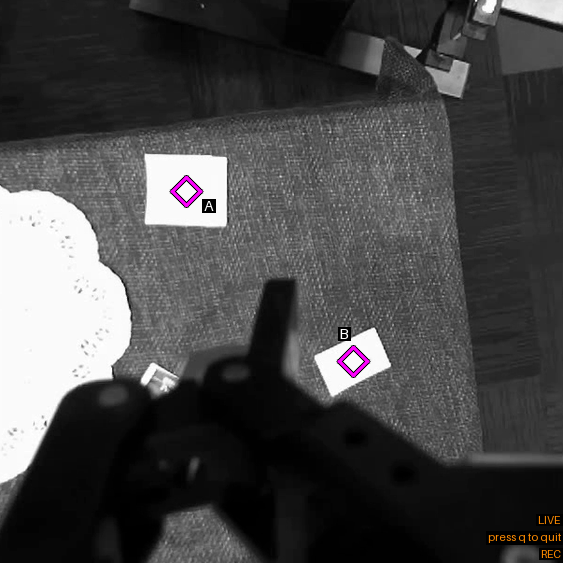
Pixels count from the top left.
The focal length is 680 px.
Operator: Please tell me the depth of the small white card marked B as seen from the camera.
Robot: Around 58.8 cm.
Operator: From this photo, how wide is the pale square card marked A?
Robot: Around 6.5 cm.
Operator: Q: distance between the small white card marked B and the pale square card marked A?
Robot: Around 20.1 cm.
